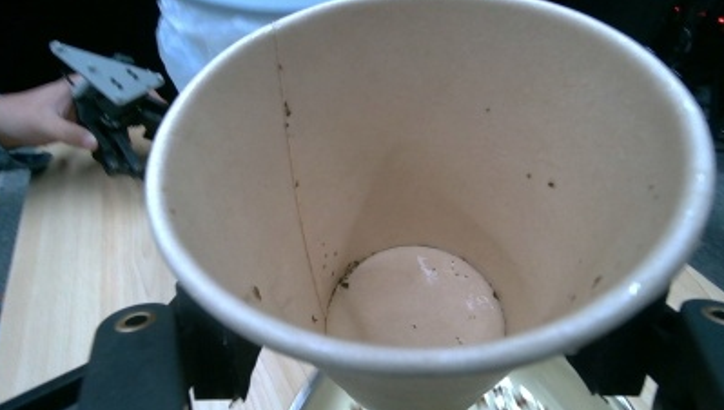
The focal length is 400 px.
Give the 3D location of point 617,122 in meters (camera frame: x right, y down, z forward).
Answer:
(0.049, -0.016, 0.075)

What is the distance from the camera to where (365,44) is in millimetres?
95

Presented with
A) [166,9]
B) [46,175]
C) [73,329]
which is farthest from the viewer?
[46,175]

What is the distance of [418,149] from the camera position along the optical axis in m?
0.12

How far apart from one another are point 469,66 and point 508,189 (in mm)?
38

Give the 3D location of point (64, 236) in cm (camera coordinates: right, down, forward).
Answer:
(-31.7, 3.4, 42.0)

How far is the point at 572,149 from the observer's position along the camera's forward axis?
0.09m

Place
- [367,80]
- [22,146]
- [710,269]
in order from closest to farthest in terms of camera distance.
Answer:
[367,80] → [22,146] → [710,269]

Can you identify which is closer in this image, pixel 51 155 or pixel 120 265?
pixel 120 265

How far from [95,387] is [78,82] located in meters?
0.46

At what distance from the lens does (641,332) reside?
0.225 ft

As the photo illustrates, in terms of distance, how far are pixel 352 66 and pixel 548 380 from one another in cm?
18.6

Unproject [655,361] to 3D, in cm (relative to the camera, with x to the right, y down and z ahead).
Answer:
(5.2, 2.8, 6.8)

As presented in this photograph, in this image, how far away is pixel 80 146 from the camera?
40.6 cm

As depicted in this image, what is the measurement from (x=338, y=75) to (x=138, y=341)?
7.0 cm

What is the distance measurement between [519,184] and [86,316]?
39.6 centimetres

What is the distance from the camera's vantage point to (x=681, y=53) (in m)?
1.56

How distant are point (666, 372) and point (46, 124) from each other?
0.51 metres

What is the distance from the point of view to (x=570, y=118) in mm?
85

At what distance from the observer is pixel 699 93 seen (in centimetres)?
171.8

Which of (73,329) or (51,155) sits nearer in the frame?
(73,329)

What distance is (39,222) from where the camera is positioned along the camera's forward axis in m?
0.44

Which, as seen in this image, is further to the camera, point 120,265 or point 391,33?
point 120,265
